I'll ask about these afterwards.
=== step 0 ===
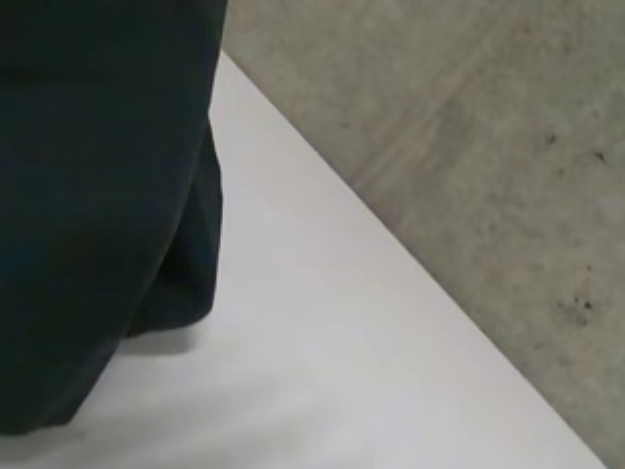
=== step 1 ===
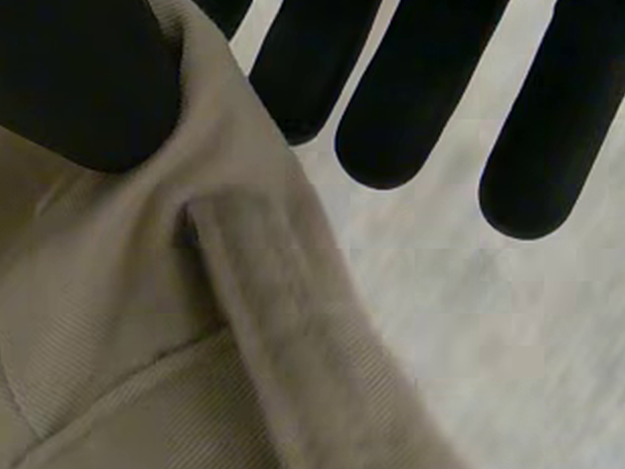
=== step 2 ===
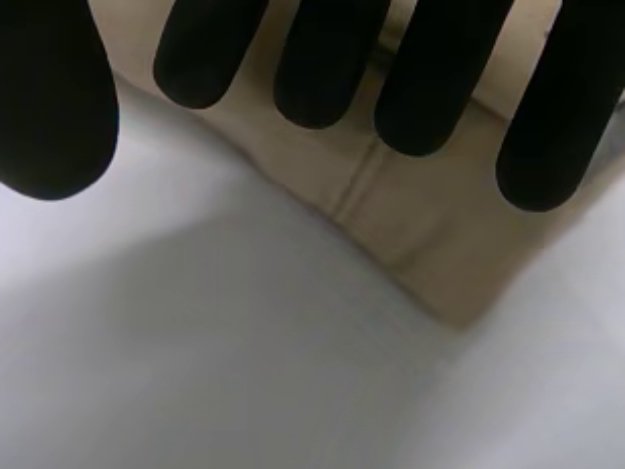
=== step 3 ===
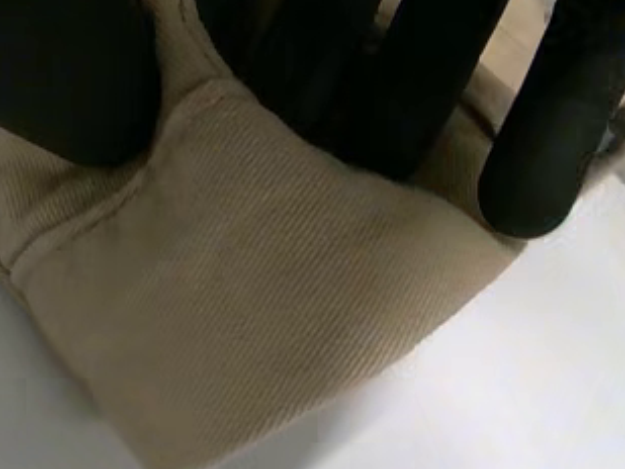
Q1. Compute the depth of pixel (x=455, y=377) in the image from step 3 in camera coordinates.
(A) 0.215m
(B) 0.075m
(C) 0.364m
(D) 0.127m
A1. A

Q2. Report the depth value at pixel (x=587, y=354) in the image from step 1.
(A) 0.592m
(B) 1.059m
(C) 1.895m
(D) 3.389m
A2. A

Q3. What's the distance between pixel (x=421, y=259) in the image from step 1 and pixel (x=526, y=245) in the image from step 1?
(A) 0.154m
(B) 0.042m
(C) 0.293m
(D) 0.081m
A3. D

